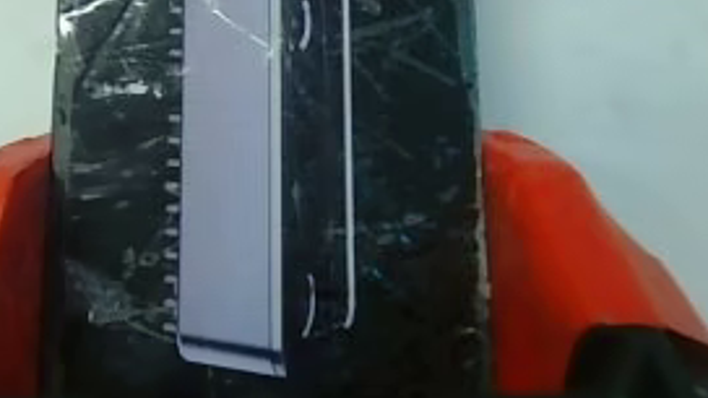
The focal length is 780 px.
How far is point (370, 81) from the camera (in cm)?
10.3
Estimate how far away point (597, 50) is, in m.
0.14
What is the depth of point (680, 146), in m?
0.13
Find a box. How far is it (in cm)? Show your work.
Pixel: (272, 217)
Edges: (61, 26), (473, 30)
Apparent size = √((473 − 61)² + (30 − 26)²) = 412 px
Actual size ≈ 5.6 cm
Distance = focal length × actual size ÷ apparent size = 780 × 5.6 ÷ 412 = 10.6 cm
